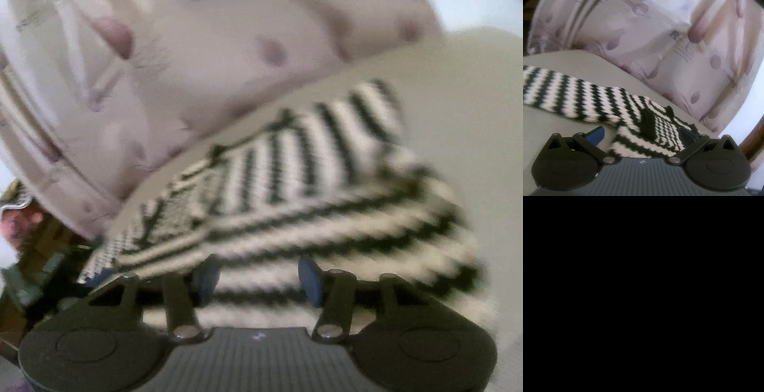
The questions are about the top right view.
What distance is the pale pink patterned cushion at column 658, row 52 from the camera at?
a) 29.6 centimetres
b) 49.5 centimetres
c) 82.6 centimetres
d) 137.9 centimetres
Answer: b
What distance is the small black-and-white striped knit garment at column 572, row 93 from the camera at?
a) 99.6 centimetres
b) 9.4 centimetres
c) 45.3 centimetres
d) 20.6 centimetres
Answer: d
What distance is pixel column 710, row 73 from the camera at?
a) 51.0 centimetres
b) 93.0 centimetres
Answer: a
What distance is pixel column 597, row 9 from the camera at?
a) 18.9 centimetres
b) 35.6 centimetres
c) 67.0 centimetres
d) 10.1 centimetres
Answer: b
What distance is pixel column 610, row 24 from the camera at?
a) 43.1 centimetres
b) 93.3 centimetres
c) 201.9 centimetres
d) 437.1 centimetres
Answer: a
